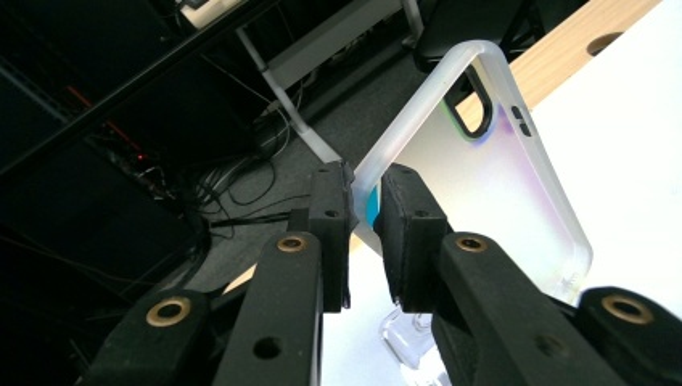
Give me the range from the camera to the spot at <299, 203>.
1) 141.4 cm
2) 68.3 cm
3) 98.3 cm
1
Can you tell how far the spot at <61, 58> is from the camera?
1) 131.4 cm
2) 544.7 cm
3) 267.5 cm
1
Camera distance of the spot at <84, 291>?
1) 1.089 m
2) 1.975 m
1
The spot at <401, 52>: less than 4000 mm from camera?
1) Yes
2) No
1
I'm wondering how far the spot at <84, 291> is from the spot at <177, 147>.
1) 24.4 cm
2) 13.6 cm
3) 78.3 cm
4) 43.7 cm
3
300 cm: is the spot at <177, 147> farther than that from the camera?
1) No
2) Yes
1
